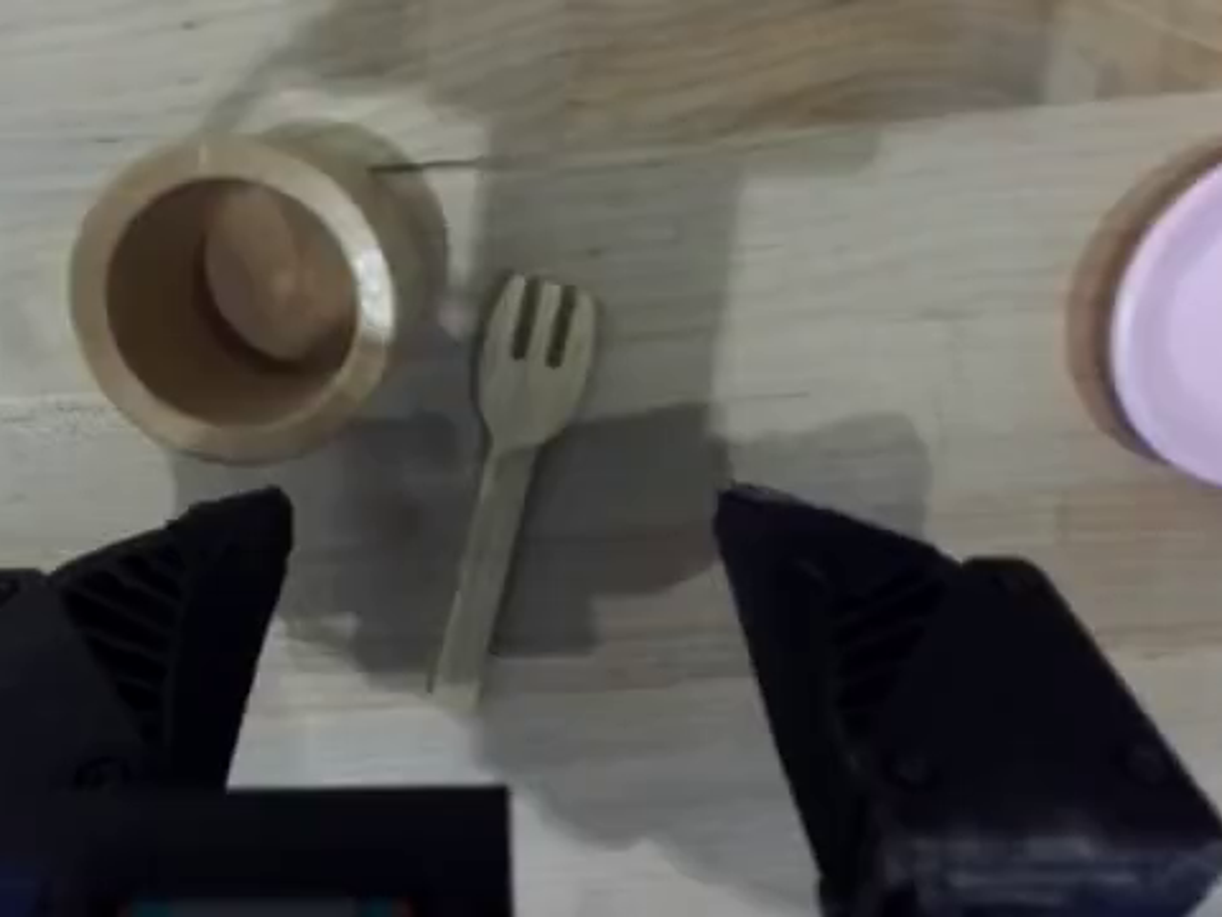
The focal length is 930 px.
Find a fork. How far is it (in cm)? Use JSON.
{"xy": [505, 472], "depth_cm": 22.9}
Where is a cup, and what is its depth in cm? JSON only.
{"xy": [235, 289], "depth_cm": 21.0}
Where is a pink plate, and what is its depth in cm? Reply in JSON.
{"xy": [1210, 345], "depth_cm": 21.6}
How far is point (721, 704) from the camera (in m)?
0.248
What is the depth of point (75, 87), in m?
0.210
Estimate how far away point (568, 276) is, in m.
0.219
